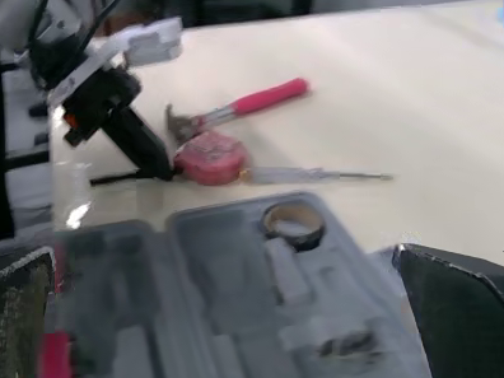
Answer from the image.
width of the black tape roll located at x=299, y=215?

Approximately 1.7in.

